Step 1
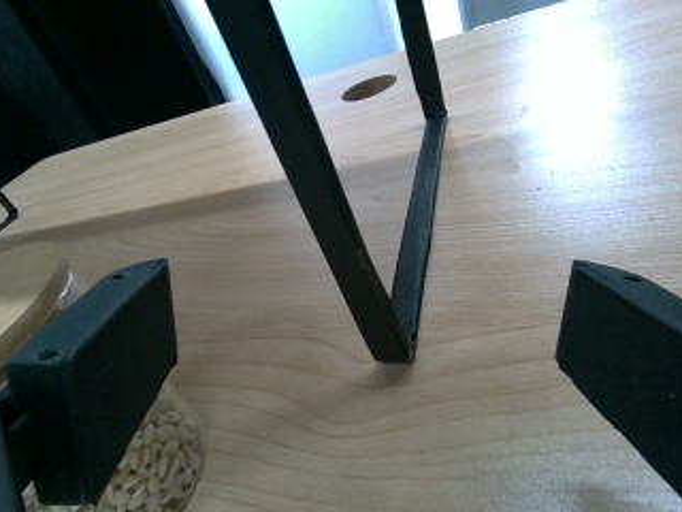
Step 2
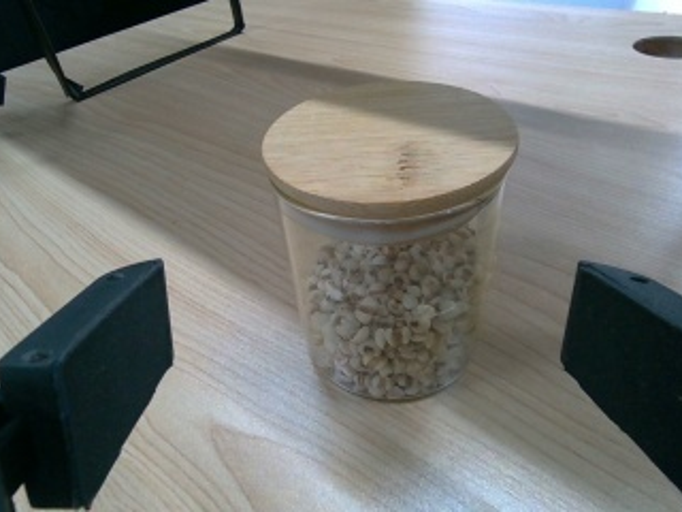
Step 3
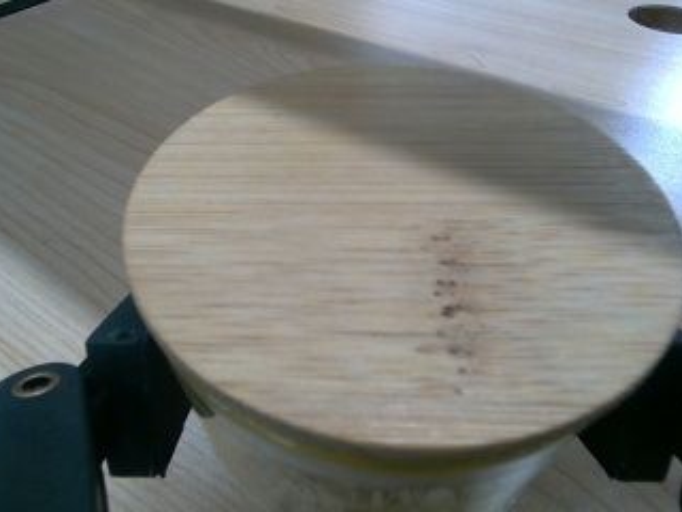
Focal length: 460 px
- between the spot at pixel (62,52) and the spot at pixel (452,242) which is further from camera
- the spot at pixel (62,52)
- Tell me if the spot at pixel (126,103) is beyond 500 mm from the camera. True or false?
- false
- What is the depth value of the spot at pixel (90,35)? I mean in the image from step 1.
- 1458 mm
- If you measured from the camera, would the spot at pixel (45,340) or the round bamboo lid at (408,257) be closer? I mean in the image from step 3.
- the round bamboo lid at (408,257)
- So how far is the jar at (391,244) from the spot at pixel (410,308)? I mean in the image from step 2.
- 25 mm
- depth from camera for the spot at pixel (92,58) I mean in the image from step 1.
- 1481 mm
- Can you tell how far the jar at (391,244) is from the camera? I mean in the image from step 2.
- 110 mm
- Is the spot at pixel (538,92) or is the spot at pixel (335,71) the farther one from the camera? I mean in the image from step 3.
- the spot at pixel (538,92)
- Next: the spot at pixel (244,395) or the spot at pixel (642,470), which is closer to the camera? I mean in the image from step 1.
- the spot at pixel (642,470)
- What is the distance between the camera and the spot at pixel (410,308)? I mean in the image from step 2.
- 126 mm
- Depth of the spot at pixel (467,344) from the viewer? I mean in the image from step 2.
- 153 mm
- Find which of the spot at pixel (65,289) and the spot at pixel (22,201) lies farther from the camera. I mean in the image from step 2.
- the spot at pixel (22,201)
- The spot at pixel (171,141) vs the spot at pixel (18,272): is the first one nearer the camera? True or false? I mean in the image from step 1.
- false
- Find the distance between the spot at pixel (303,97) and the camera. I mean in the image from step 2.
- 351 mm
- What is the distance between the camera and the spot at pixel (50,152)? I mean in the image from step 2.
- 322 mm
